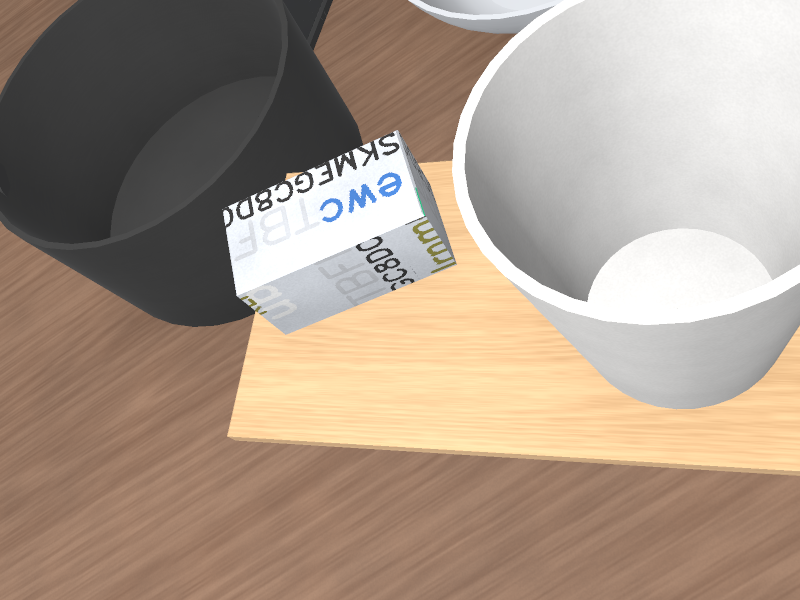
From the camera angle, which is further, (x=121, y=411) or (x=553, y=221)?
(x=121, y=411)

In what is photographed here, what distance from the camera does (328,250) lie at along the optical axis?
27.1 centimetres

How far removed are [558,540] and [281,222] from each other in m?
0.167

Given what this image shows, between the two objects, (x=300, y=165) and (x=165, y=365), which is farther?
(x=165, y=365)

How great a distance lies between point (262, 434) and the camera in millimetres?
295

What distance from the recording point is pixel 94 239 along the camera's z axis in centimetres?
45.9

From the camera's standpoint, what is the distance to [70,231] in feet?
1.437

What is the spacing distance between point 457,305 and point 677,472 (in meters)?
0.114

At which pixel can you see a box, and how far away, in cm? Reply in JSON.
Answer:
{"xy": [337, 235], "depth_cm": 27.2}

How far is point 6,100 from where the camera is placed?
0.416m

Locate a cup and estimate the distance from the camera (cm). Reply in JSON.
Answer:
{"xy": [646, 186], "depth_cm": 25.1}

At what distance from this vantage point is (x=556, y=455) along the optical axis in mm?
255

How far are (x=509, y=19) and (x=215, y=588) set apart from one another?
0.974ft

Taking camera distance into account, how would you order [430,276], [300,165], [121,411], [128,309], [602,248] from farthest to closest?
1. [128,309]
2. [121,411]
3. [300,165]
4. [430,276]
5. [602,248]

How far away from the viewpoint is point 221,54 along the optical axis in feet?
1.553

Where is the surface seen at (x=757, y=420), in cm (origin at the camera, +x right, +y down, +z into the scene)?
(10.6, 3.6, 23.8)

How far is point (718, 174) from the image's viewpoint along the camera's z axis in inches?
9.39

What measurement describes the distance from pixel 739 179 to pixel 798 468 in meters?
0.084

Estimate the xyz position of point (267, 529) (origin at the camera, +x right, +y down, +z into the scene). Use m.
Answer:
(-0.061, 0.105, 0.368)
